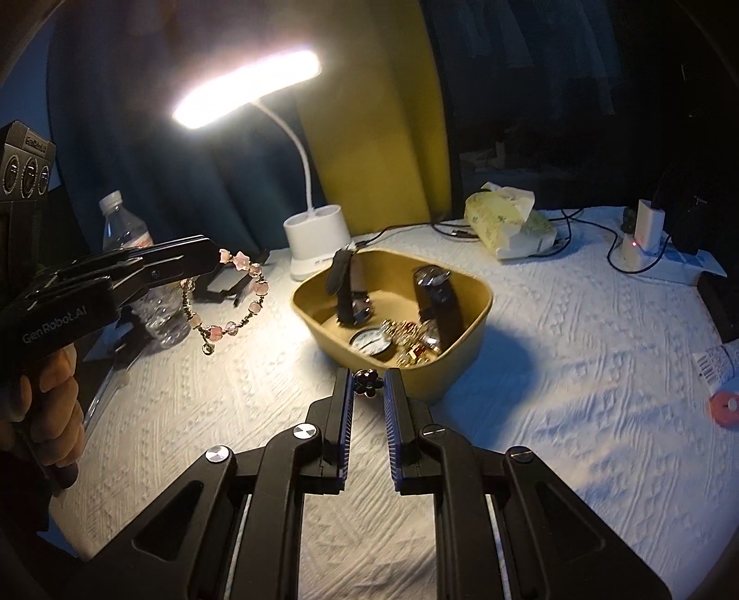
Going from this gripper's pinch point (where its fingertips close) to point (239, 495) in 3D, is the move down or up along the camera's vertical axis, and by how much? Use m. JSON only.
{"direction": "down", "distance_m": 0.017}

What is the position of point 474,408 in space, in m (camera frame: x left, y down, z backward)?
(-0.077, 0.074, -0.183)

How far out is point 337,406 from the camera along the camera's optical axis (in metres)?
0.092

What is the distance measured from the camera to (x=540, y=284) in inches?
10.75

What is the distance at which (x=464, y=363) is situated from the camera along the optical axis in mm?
197

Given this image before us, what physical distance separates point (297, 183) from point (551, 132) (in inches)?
18.15

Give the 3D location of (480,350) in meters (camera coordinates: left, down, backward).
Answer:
(-0.094, 0.038, -0.223)

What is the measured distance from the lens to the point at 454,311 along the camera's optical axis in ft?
0.654

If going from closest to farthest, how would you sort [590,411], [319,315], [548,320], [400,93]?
[590,411] → [548,320] → [319,315] → [400,93]

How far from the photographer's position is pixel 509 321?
0.242m

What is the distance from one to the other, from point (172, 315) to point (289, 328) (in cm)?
17.9

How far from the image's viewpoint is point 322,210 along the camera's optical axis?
0.422 m

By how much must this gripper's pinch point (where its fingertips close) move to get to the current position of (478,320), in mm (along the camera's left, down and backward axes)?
(-72, -27, -47)

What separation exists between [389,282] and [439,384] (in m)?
0.148

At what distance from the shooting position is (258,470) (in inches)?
2.44

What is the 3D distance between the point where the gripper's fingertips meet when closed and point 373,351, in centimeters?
10.7

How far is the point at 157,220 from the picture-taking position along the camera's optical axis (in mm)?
470

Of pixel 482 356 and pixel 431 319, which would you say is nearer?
pixel 482 356

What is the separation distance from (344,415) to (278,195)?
452mm

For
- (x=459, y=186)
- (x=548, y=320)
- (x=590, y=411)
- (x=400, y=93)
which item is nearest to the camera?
(x=590, y=411)

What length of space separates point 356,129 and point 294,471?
1.383 feet

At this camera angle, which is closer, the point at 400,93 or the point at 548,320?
the point at 548,320

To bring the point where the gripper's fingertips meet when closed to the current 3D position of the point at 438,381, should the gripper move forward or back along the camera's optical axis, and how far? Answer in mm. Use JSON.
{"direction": "forward", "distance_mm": 51}

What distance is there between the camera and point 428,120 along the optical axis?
34.2cm

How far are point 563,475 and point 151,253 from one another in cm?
26.4

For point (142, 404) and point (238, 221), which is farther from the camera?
point (238, 221)

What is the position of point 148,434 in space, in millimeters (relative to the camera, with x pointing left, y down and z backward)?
(229, 135, -207)
